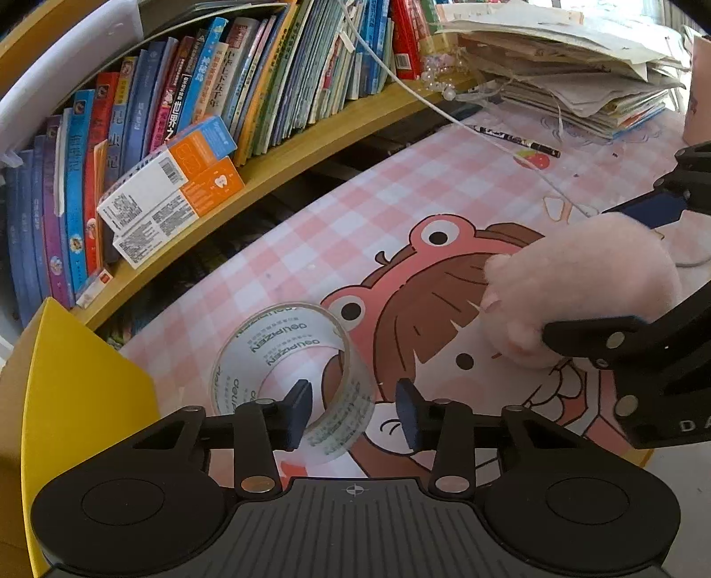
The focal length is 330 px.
Please verify whether the lens is less than 10 centimeters from the pink checked mat near (356, 214). Answer yes or no.
No
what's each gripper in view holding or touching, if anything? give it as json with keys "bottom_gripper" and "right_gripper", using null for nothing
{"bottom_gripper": "roll of clear tape", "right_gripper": "pink plush toy"}
whats closer to the camera pixel (366, 77) or pixel (530, 218)
pixel (530, 218)
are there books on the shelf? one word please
yes
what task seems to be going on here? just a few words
tidying up a desk
Determine whether the yellow container near (85, 383) is positioned at a distance of less than 6 centimeters from the camera. Answer yes or no.
No
